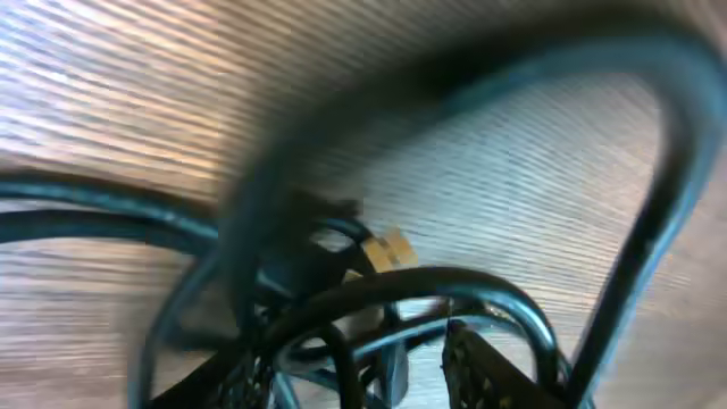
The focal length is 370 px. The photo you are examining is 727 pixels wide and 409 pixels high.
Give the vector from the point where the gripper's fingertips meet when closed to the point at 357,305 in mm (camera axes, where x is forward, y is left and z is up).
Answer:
(2, 1, 8)

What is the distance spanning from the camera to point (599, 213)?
0.170m

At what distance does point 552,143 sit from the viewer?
132 millimetres

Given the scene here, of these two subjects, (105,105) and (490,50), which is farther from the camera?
(490,50)

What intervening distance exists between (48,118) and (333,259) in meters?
0.076

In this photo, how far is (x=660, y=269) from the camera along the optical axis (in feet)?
0.773

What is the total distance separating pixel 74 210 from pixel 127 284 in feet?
0.077

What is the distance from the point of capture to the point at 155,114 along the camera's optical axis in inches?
3.03

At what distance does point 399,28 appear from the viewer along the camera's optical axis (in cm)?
8.9

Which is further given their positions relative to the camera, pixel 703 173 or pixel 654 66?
pixel 703 173

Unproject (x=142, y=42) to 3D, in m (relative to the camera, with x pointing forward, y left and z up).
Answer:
(0.070, 0.043, 0.031)

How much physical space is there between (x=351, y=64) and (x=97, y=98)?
0.054m

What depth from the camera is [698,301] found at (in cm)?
30.4

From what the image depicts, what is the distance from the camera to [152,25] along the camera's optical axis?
70 millimetres

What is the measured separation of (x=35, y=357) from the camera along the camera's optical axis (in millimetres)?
93

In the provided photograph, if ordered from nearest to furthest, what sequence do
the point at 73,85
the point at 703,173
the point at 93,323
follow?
the point at 73,85 < the point at 93,323 < the point at 703,173

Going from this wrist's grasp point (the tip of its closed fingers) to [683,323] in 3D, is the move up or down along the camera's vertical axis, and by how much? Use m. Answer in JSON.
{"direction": "down", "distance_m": 0.069}

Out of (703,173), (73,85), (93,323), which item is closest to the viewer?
(73,85)

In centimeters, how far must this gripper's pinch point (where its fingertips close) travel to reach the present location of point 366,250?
2.7

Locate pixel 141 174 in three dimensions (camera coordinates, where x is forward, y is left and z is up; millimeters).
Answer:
(82, 50, 7)

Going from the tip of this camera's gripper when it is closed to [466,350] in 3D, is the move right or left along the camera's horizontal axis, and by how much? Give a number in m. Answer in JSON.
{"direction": "right", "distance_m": 0.022}

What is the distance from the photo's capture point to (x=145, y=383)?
111 millimetres

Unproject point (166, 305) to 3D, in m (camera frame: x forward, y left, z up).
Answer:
(0.101, 0.055, -0.027)

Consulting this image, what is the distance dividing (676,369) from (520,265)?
38.9cm

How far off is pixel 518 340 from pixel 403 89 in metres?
0.160

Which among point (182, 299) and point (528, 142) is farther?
point (528, 142)
